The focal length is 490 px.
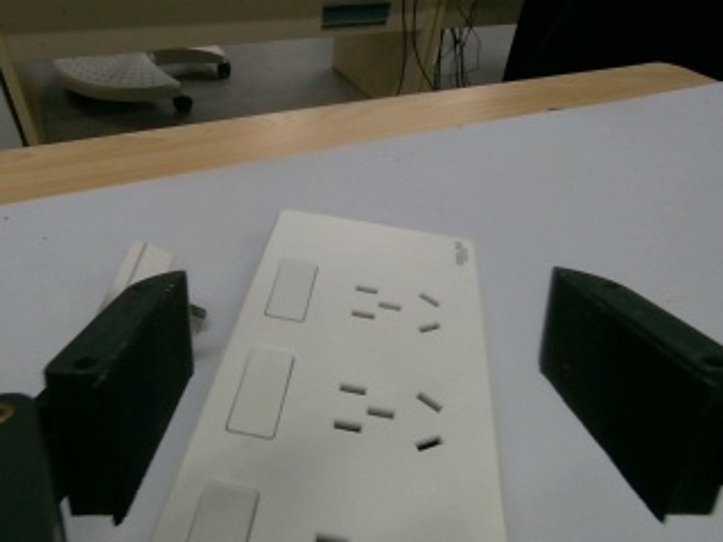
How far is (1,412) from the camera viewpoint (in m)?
0.06

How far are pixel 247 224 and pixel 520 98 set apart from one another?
0.32 m

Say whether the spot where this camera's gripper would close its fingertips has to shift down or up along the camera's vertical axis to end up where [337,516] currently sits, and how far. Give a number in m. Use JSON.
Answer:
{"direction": "down", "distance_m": 0.054}

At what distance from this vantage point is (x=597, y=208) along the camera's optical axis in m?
0.30

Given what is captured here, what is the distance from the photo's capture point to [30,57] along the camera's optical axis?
106.1 centimetres

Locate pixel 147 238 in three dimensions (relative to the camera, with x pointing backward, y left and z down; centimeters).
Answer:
(-22.4, 10.1, -1.6)

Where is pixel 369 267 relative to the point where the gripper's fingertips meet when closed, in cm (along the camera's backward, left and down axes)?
(-8.0, -0.4, -0.9)

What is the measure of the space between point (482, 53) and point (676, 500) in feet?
6.17

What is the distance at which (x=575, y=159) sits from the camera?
1.114ft

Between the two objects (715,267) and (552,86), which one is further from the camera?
(552,86)

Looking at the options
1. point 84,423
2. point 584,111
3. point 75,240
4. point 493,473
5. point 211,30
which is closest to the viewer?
point 84,423

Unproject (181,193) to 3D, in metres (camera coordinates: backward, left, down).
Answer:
(-0.254, 0.096, -0.042)

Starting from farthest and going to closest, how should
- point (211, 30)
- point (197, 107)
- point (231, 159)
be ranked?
point (197, 107) > point (211, 30) > point (231, 159)

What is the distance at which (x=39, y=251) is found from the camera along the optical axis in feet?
0.68

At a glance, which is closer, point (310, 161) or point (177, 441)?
point (177, 441)

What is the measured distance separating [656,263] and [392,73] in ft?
5.04

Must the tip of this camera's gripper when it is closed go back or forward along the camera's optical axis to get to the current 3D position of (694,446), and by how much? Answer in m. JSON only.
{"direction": "back", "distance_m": 0.045}

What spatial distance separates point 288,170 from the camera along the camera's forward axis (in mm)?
284

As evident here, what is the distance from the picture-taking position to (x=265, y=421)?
0.452 feet

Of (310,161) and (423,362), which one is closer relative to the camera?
(423,362)

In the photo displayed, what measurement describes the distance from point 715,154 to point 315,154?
287mm

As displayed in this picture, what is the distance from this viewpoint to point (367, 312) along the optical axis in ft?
0.57

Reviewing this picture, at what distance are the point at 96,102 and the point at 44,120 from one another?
0.19m

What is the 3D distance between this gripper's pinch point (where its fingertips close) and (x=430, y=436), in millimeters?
54

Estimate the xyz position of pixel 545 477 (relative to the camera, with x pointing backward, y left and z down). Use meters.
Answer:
(-0.167, -0.060, 0.068)

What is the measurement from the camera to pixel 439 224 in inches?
10.43

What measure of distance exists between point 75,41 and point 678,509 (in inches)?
53.89
